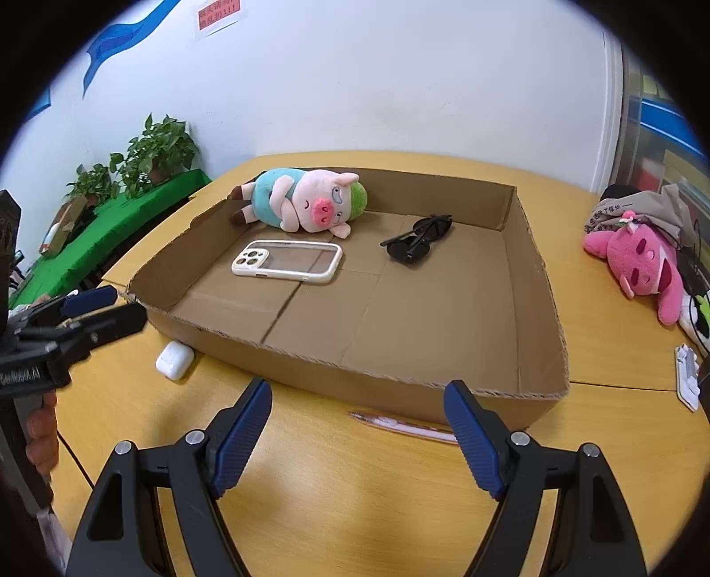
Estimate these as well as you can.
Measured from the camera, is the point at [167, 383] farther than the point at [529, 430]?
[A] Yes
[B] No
A

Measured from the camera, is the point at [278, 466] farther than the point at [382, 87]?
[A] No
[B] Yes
A

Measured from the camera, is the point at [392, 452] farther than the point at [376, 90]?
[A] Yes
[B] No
B

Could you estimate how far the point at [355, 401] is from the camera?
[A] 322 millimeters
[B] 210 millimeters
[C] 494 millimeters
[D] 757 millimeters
B

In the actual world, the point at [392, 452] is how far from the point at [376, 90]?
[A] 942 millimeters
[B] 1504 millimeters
A

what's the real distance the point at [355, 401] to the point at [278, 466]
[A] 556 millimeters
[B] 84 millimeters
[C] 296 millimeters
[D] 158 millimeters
B

